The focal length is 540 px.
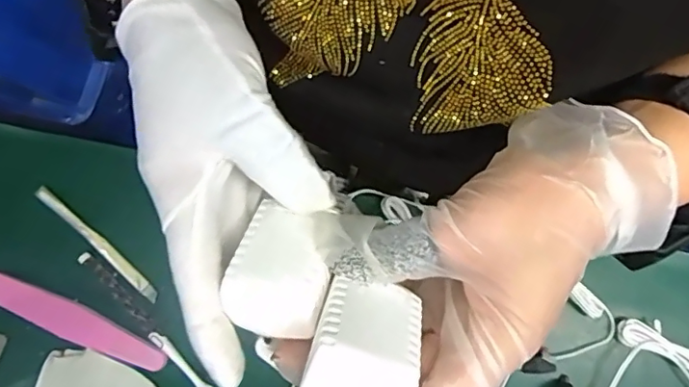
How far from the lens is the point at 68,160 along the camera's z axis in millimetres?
525

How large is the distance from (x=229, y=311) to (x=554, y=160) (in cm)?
14.1

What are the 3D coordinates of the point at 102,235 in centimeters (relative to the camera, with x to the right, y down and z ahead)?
(-22.4, 3.8, 50.1)

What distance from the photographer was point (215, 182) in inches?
8.71

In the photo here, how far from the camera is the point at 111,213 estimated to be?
0.510m

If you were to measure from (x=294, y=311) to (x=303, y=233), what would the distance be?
34 millimetres

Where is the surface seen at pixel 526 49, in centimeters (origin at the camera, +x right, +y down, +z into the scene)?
(7.2, -5.7, 20.7)

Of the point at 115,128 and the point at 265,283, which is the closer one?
the point at 265,283

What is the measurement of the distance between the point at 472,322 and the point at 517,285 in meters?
0.023

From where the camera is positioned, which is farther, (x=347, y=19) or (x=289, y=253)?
(x=347, y=19)

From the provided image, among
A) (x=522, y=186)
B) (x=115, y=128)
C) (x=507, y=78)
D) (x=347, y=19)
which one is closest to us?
(x=522, y=186)

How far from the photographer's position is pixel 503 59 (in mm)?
220

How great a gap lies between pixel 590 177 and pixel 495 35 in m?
0.067

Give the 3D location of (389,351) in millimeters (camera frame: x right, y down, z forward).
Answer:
(16, 56, 194)

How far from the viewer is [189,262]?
212mm

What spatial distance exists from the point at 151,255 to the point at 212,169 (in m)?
0.322

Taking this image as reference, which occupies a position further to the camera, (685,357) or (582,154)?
(685,357)

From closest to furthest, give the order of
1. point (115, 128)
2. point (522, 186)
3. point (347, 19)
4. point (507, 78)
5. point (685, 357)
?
point (522, 186)
point (507, 78)
point (347, 19)
point (685, 357)
point (115, 128)

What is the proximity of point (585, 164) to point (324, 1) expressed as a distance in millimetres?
138

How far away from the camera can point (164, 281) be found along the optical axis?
0.501 metres

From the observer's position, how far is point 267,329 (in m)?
0.213

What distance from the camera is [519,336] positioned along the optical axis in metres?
0.201

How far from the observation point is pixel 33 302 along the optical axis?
0.484 meters
